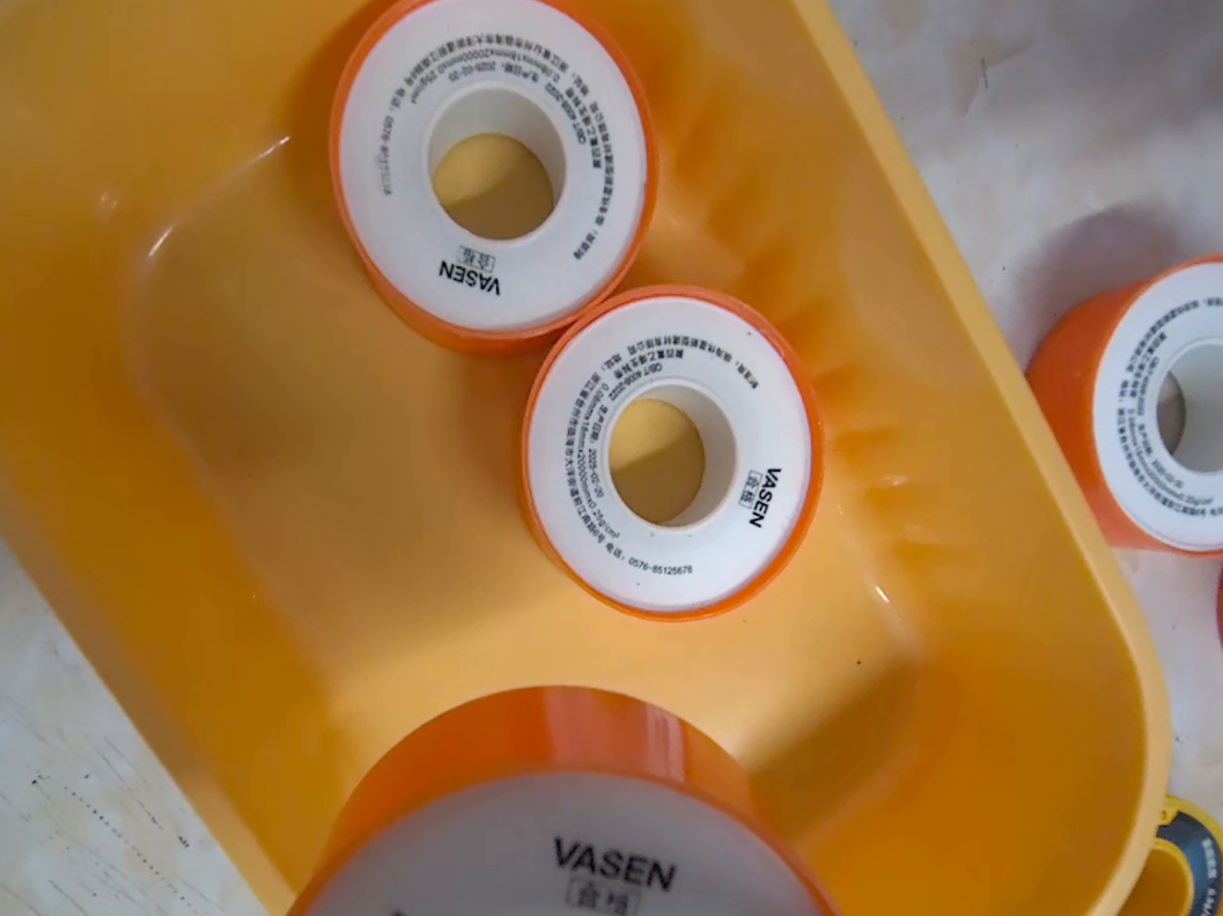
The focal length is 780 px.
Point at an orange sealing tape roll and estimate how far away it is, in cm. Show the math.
Position in the image: (477, 59)
Edge pixels: (348, 232), (638, 82)
Apparent size = sqrt((638 - 348)^2 + (232 - 82)^2) = 326 px
Real size: about 6.9 cm
Distance = focal length * real size / apparent size = 780 * 6.9 / 326 = 16.5 cm
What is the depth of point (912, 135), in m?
0.20
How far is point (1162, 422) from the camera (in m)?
0.21
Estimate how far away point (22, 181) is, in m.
0.14
